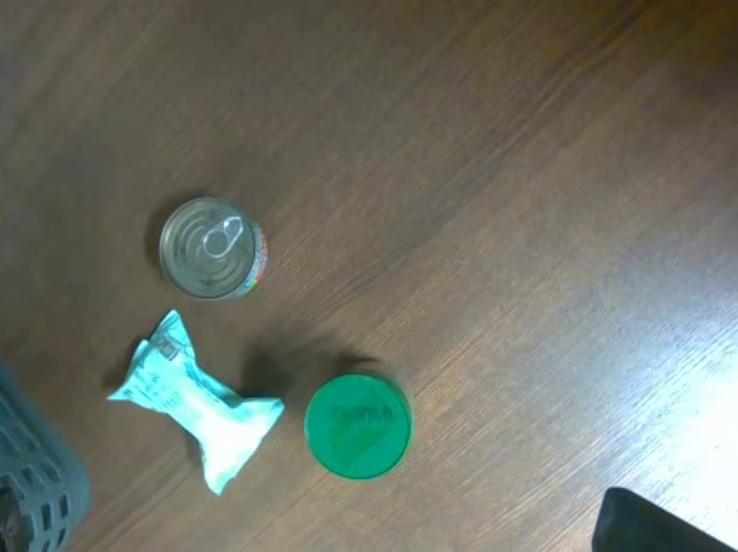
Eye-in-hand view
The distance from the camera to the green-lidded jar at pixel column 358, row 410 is 34.6 centimetres.
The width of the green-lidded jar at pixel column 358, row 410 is 6.6 centimetres.
